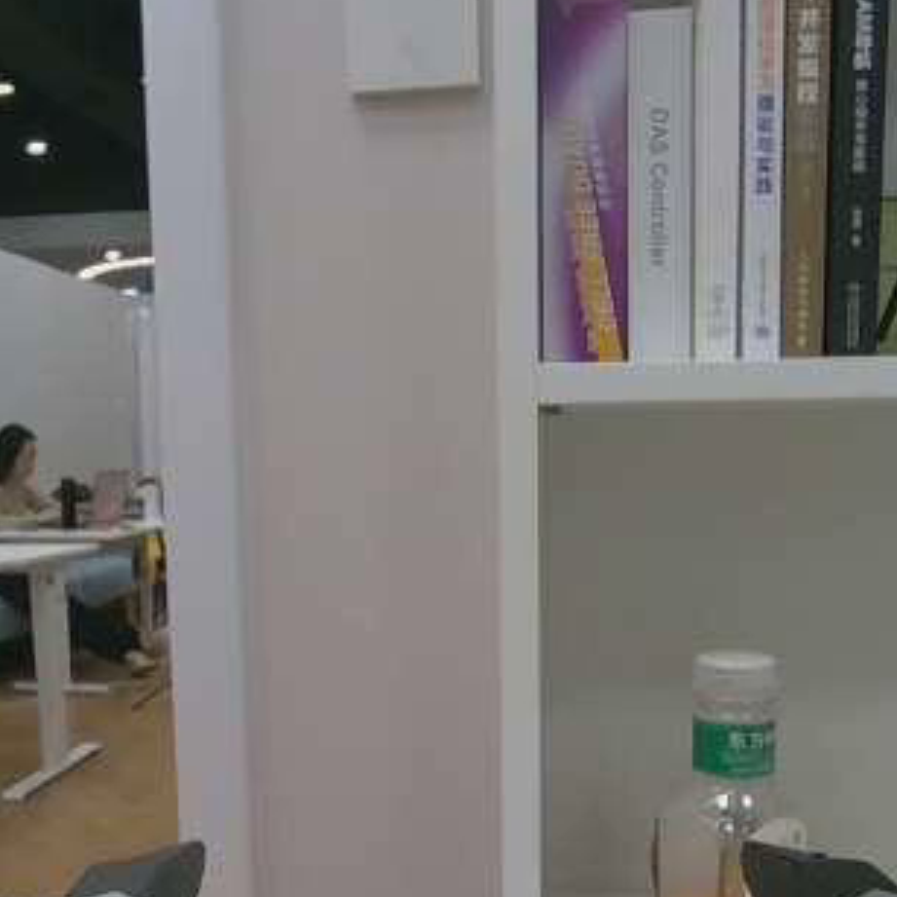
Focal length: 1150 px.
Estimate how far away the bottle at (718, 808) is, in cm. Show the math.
Real size ≈ 4.4 cm
Endpoints: (677, 800), (769, 818)
Size in pixels = √((769 − 677)² + (818 − 800)²) = 94 px
Depth = focal length × real size ÷ size in pixels = 1150 × 4.4 ÷ 94 = 53.8 cm
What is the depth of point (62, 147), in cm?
645.6
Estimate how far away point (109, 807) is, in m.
3.46
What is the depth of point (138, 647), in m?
5.77
